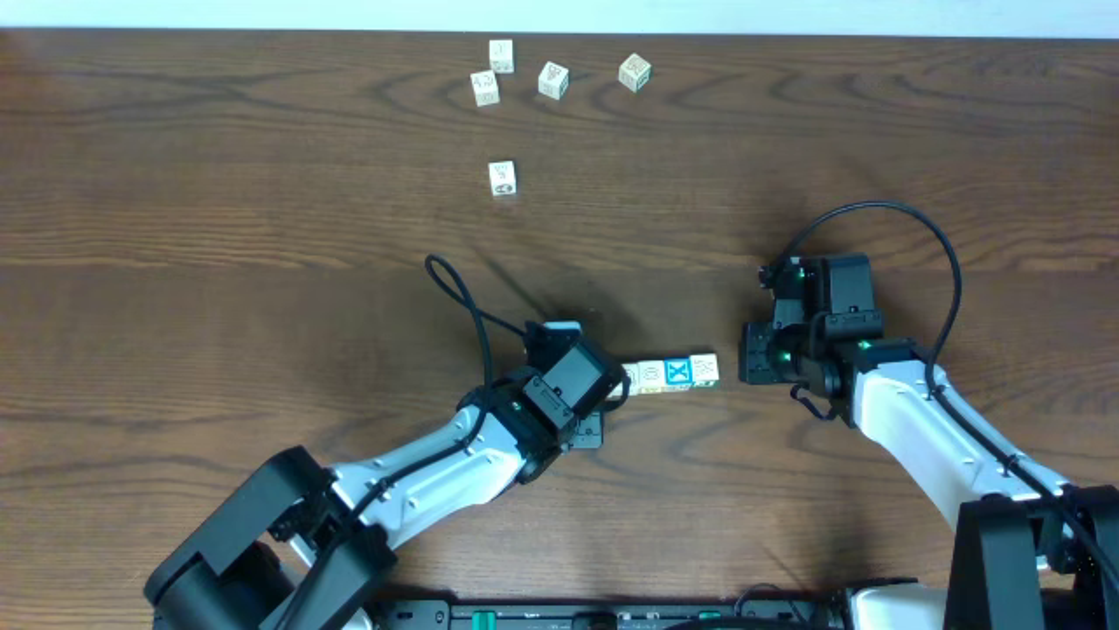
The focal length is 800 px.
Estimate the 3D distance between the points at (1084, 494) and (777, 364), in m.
0.36
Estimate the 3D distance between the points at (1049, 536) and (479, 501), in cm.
37.6
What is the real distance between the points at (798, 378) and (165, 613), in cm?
56.8
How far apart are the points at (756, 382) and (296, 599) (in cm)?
51.8
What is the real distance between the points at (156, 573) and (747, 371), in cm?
55.8
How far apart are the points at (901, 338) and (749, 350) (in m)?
0.17
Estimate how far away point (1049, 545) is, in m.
0.47
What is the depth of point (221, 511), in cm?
45.0
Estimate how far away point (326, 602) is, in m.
0.43
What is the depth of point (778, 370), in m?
0.80
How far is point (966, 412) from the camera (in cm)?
55.2
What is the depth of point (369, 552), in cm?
44.2
